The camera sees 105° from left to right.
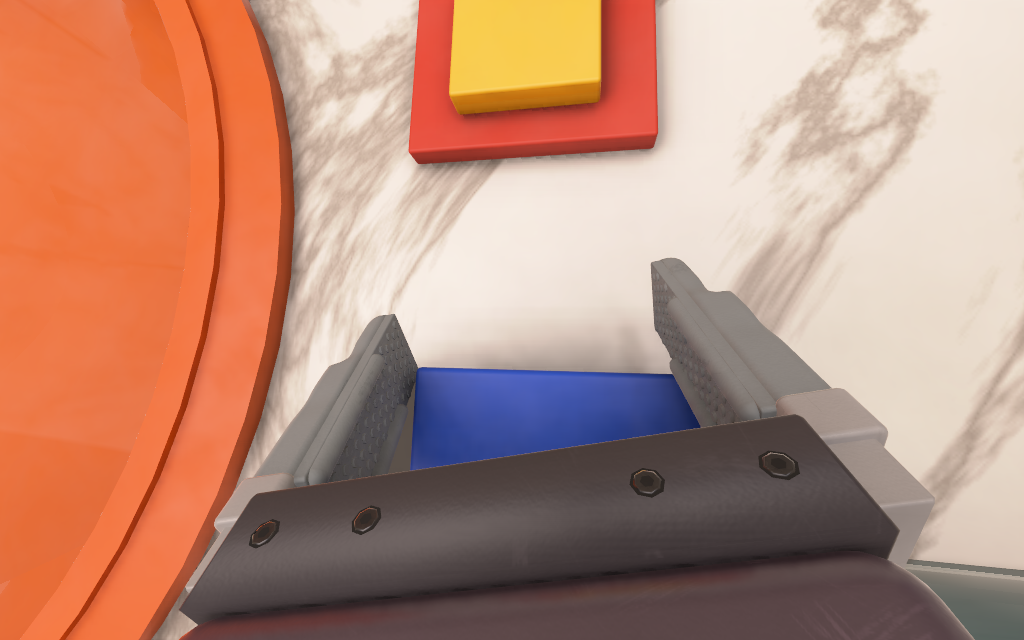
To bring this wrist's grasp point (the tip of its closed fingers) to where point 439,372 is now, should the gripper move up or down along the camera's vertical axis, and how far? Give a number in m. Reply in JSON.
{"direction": "down", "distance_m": 0.019}

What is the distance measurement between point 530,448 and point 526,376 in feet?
0.078

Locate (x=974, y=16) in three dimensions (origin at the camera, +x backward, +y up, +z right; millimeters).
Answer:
(-204, 154, 235)

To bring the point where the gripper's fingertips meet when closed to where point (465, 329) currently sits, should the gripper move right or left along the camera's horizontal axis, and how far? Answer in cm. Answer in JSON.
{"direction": "left", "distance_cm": 3.1}

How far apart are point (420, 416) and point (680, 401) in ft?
0.288

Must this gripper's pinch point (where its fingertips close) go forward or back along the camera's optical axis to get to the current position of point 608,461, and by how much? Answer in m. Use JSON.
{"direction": "back", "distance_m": 0.092}

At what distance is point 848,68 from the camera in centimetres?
21.1

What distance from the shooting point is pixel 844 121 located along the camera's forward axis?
208 millimetres

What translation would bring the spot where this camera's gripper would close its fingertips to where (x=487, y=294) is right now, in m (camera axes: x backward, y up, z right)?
(-0.075, 0.015, -0.019)

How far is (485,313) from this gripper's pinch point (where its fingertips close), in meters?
0.076

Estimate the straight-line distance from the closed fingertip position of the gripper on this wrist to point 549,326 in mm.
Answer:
68

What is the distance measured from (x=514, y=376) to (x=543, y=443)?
2.4cm

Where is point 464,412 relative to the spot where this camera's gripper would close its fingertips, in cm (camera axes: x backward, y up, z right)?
(1.4, -3.2, -2.2)

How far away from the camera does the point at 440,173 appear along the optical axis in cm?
24.5

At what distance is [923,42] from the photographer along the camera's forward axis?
206 mm

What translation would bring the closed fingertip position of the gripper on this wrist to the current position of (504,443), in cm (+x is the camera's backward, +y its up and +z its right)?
(1.8, -4.2, -0.8)

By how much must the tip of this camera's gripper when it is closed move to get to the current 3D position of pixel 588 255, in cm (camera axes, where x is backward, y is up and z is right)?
(-6.8, 3.6, 3.7)

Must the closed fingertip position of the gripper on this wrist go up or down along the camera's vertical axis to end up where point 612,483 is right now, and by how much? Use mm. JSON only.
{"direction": "down", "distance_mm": 24}

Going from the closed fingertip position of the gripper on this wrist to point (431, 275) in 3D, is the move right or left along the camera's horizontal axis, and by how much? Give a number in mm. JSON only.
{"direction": "left", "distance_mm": 53}

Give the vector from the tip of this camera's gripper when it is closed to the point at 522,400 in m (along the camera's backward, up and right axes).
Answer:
(0.017, -0.027, -0.001)
